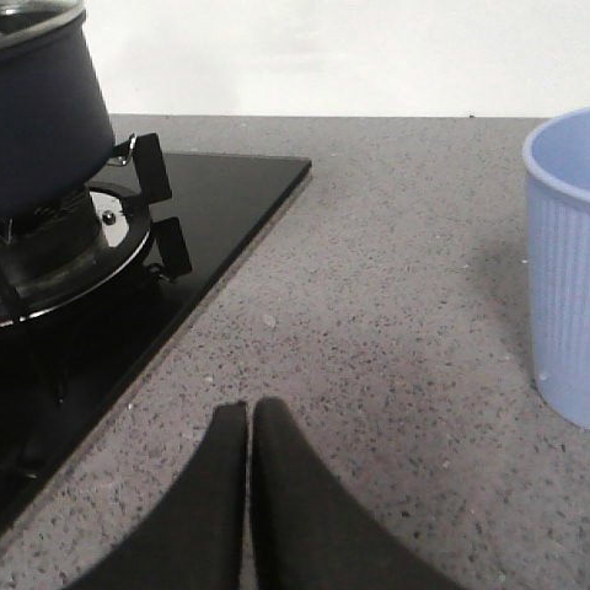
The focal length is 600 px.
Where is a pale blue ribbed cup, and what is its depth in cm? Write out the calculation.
Position in the image: (584, 156)
Opposite edges: (583, 110), (583, 425)
Size in the image = 425 - 110 = 315 px
Actual size ≈ 11.8 cm
Depth = focal length × actual size / size in the image = 600 × 11.8 / 315 = 22.5 cm
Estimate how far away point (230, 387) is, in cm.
28.6
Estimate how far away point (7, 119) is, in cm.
30.1
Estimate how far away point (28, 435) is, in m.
0.273
